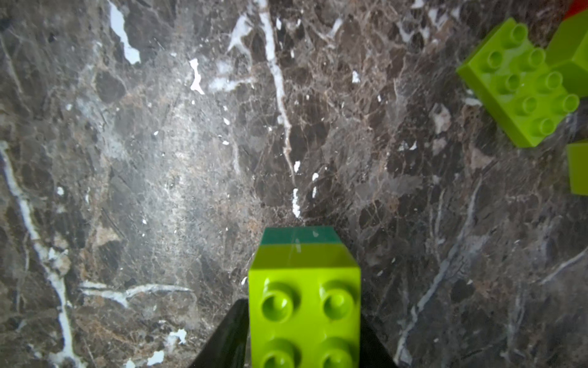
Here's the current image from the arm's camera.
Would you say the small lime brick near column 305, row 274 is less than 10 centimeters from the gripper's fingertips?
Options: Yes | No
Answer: Yes
